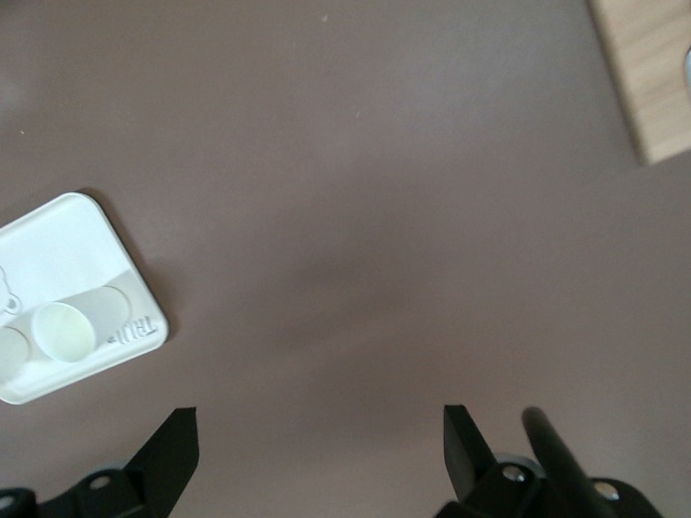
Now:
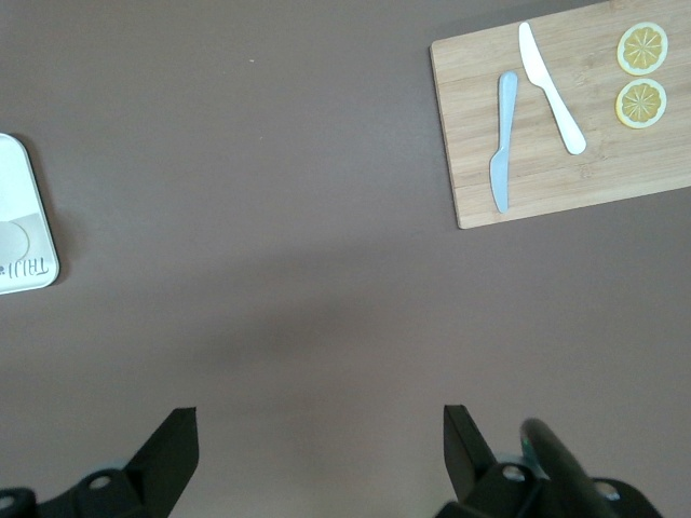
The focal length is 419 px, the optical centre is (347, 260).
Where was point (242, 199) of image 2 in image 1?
[352, 196]
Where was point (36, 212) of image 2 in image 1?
[127, 268]
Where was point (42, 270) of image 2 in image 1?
[151, 329]
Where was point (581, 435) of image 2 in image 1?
out of view
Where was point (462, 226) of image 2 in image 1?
[650, 160]
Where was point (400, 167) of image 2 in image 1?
[548, 104]
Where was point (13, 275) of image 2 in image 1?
[124, 341]
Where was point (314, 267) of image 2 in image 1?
[458, 256]
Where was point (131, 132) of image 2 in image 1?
[203, 151]
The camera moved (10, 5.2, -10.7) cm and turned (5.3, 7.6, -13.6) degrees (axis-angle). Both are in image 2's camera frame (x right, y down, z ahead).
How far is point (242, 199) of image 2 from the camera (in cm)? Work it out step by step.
Match in image 1: (352, 196)
Lens distortion: small
Corrected for the turn = (352, 196) rotated by (-5.3, -7.6, 13.6) degrees = (307, 231)
Parallax in x = 307 - 242 = 65 px
Pixels from centre = 307 - 347 = -40 px
Depth = (focal length * move right - pixels from centre * move ahead) / parallax = (419 * 10 - (-40) * (-10.7)) / 65 = (4190 - 428) / 65 = 3762 / 65 = 57.9 cm
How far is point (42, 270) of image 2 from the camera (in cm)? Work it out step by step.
Match in image 1: (151, 329)
Lens distortion: small
Corrected for the turn = (151, 329) rotated by (-5.3, -7.6, 13.6) degrees = (58, 316)
Parallax in y = 316 - 270 = 46 px
Pixels from centre = 316 - 260 = 56 px
Depth = (focal length * move down - pixels from centre * move ahead) / parallax = (419 * 5.2 - 56 * (-10.7)) / 46 = (2178.8 - (-599.2)) / 46 = 2778 / 46 = 60.4 cm
